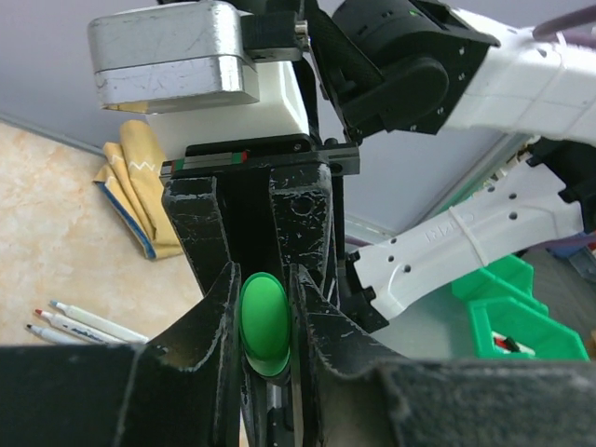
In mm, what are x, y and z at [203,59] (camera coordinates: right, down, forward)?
(-24, -42, 100)

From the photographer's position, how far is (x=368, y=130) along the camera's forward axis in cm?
22.2

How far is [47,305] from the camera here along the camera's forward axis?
38.9 cm

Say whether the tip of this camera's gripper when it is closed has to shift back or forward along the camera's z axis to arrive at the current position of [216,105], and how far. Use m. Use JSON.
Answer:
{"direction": "back", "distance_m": 0.019}

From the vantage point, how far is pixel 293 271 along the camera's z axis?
0.141m

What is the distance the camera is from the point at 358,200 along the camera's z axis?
2.458ft

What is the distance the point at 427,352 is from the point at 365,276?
0.295 meters

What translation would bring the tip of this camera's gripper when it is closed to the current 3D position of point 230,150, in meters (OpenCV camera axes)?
(-0.015, -0.048, 0.005)

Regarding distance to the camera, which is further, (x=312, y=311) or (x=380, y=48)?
(x=380, y=48)

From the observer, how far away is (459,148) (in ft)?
2.233

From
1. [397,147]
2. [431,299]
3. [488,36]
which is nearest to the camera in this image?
[488,36]

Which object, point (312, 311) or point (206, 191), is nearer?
point (312, 311)

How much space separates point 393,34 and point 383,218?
0.593 metres

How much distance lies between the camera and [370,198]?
0.745 meters

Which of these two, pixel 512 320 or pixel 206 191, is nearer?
pixel 206 191

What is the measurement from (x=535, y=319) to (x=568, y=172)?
1.401 ft

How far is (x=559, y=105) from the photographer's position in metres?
0.268

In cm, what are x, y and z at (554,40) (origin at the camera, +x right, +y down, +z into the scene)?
(15.5, -11.1, 25.4)

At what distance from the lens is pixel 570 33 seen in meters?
0.263

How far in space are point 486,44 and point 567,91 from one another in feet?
0.284

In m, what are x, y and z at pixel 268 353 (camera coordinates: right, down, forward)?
(-0.009, 0.037, 0.114)

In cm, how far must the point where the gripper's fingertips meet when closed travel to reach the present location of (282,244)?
1.3

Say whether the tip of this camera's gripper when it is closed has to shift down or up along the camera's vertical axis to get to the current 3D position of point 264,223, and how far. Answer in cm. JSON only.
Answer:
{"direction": "up", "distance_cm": 2.0}

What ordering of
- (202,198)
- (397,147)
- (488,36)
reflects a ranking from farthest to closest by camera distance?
(397,147) > (488,36) > (202,198)

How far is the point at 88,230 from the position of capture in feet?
1.552

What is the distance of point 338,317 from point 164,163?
0.101m

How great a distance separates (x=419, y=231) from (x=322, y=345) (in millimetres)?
348
